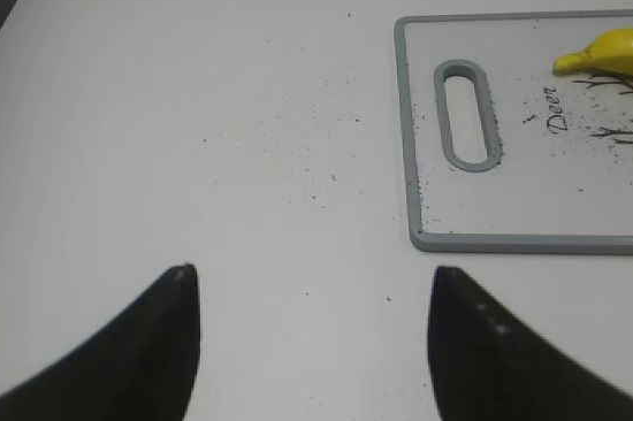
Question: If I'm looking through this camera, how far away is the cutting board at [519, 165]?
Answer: Looks like 39.8cm.

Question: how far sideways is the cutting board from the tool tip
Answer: About 14.7cm to the right.

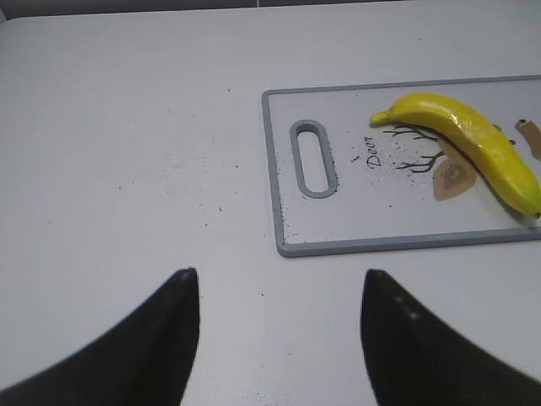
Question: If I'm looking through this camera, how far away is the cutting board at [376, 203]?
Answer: Looks like 40.8cm.

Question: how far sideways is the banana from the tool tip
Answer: About 17.4cm to the right.

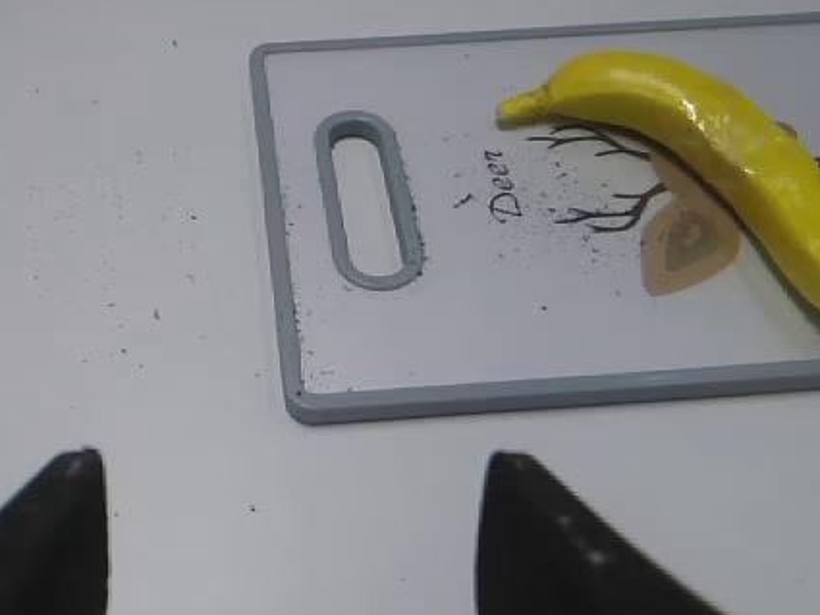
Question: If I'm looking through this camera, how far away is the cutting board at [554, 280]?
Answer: Looks like 41.4cm.

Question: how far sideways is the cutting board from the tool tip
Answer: About 11.7cm to the right.

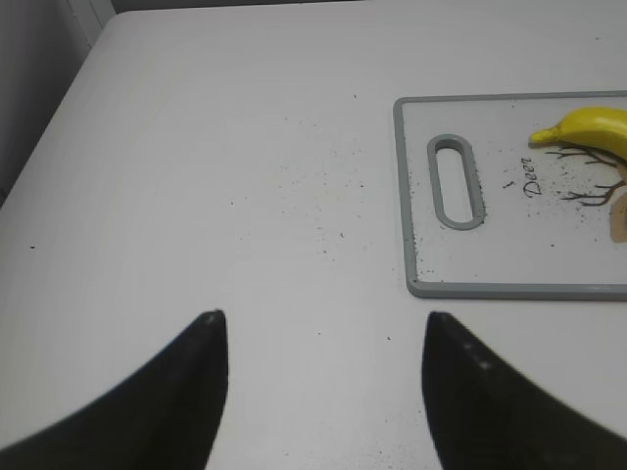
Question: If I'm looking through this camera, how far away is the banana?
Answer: Looks like 41.8cm.

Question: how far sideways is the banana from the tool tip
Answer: About 24.0cm to the right.

